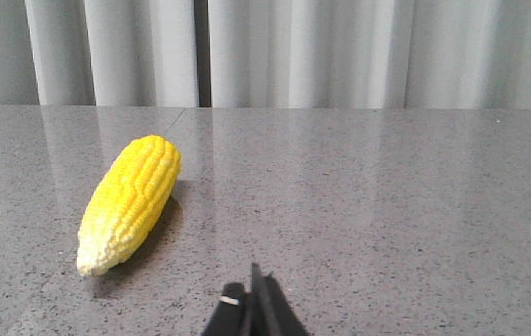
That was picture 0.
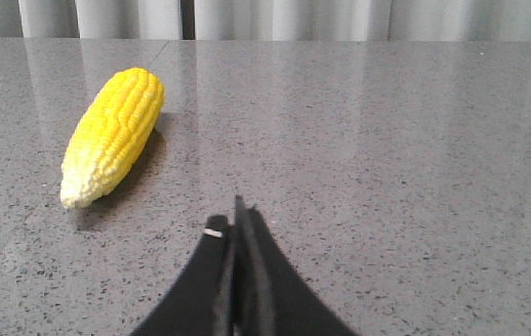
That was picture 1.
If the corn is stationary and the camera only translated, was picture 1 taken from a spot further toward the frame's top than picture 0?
no
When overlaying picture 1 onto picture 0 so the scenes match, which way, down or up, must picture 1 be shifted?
down
